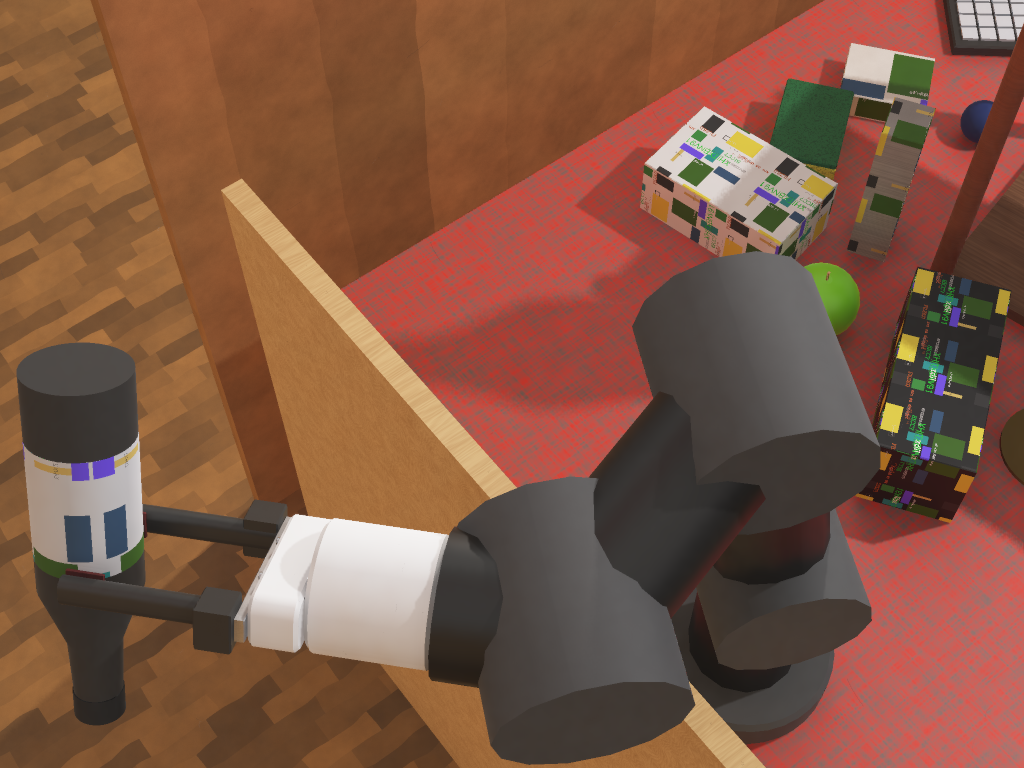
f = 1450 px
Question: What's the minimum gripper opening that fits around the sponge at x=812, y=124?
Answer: 0.07 m

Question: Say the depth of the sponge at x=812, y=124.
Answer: 1.42 m

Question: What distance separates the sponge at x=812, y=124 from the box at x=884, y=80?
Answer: 0.11 m

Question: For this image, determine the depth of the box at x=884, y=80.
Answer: 1.47 m

